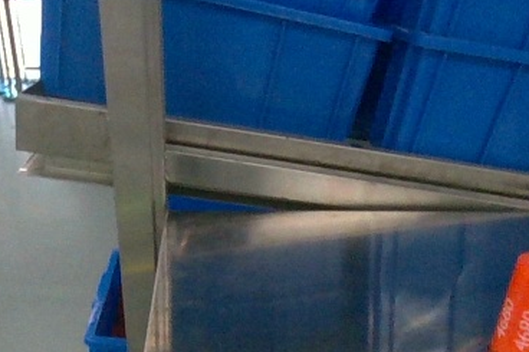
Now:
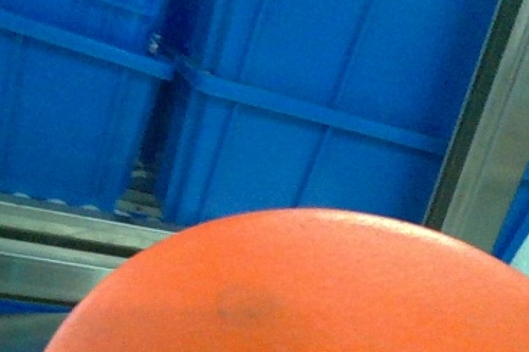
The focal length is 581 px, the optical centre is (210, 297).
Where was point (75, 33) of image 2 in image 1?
[322, 14]
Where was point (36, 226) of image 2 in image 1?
[298, 152]
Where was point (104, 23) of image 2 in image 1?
[342, 4]
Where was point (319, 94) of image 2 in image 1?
[512, 39]
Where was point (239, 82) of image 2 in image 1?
[446, 36]
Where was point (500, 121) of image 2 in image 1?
out of view
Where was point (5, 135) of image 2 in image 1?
[269, 93]
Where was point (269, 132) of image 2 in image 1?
[469, 73]
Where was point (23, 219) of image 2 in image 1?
[289, 147]
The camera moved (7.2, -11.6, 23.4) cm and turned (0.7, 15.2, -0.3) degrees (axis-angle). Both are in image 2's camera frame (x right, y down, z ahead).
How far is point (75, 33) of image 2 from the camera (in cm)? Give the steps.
In image 1: (322, 14)
Lens distortion: small
Without the rotation = (322, 14) rotated by (-0.7, -15.2, 0.3) degrees = (168, 27)
Disparity in x = 168 − 75 = 93 px
Pixels from centre = 168 − 210 = -42 px
Depth = (focal length × move right − pixels from centre × move ahead) / disparity = (581 × 7.2 − (-42) × 23.4) / 93 = (4183.2 − (-982.8)) / 93 = 5166 / 93 = 55.5 cm
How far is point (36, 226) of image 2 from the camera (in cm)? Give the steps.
In image 1: (298, 152)
Lens distortion: small
Without the rotation = (298, 152) rotated by (-0.7, -15.2, 0.3) degrees = (144, 160)
Disparity in x = 144 − 36 = 108 px
Pixels from centre = 144 − 210 = -66 px
Depth = (focal length × move right − pixels from centre × move ahead) / disparity = (581 × 7.2 − (-66) × 23.4) / 108 = (4183.2 − (-1544.4)) / 108 = 5727.6 / 108 = 53.0 cm
